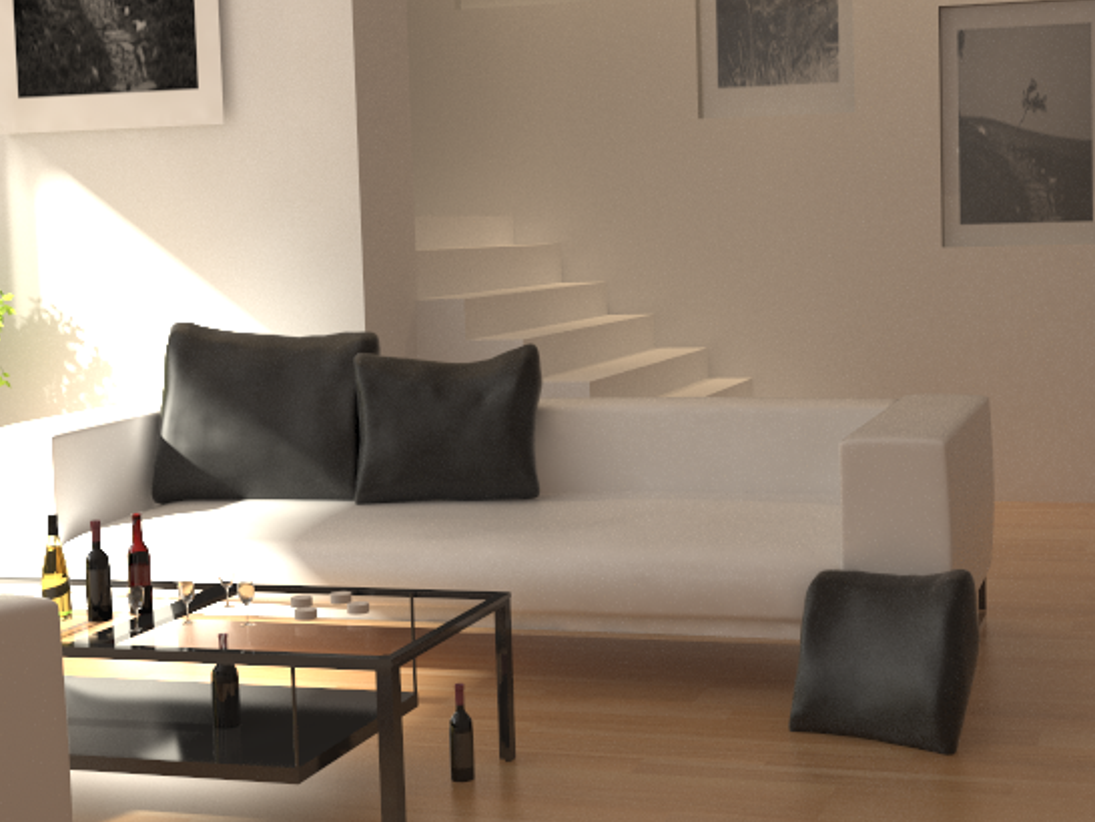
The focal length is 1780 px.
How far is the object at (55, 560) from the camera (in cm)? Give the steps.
Edge pixels: (52, 513), (60, 619)
Actual size ≈ 25.4 cm
Size in the image = sqrt((60 - 52)^2 + (619 - 513)^2) = 106 px
Depth = focal length * actual size / size in the image = 1780 * 25.4 / 106 = 426.5 cm
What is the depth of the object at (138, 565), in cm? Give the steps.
Edge pixels: (136, 513), (141, 616)
Actual size ≈ 24.9 cm
Size in the image = sqrt((141 - 136)^2 + (616 - 513)^2) = 103 px
Depth = focal length * actual size / size in the image = 1780 * 24.9 / 103 = 430.3 cm
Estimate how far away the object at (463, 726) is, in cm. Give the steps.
Edge pixels: (460, 682), (462, 781)
Actual size ≈ 24.0 cm
Size in the image = sqrt((462 - 460)^2 + (781 - 682)^2) = 99 px
Depth = focal length * actual size / size in the image = 1780 * 24.0 / 99 = 431.5 cm
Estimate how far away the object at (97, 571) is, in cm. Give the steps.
Edge pixels: (96, 519), (100, 622)
Actual size ≈ 24.6 cm
Size in the image = sqrt((100 - 96)^2 + (622 - 519)^2) = 103 px
Depth = focal length * actual size / size in the image = 1780 * 24.6 / 103 = 425.1 cm
